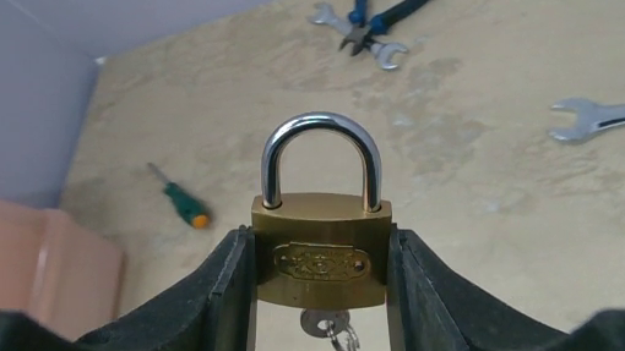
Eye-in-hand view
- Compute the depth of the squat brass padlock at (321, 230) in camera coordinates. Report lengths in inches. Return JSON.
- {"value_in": 5}
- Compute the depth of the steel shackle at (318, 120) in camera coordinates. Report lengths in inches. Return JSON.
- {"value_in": 5}
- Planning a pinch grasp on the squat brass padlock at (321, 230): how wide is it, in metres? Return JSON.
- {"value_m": 0.04}
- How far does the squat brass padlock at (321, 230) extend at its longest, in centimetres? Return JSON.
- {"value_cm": 5}
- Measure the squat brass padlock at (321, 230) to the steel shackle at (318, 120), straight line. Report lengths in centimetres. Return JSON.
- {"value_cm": 3}
